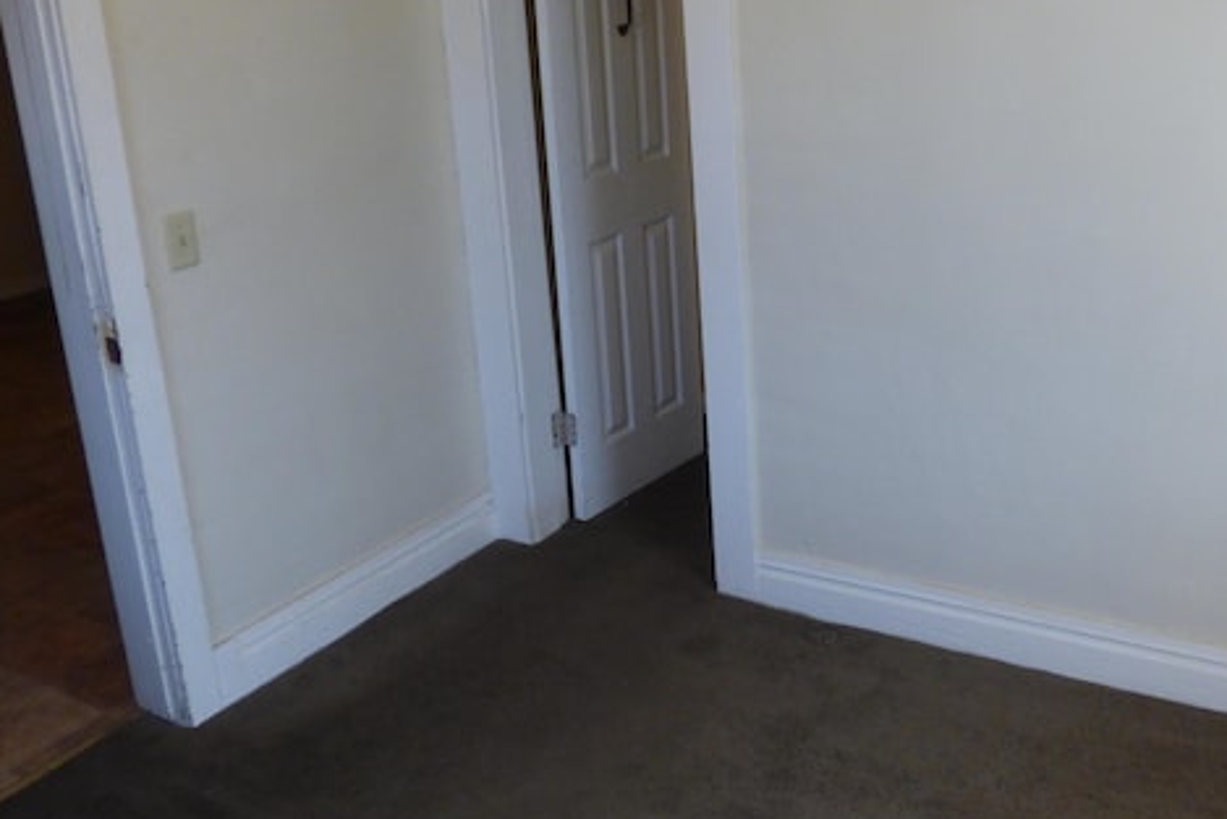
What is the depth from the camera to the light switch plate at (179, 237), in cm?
288.7
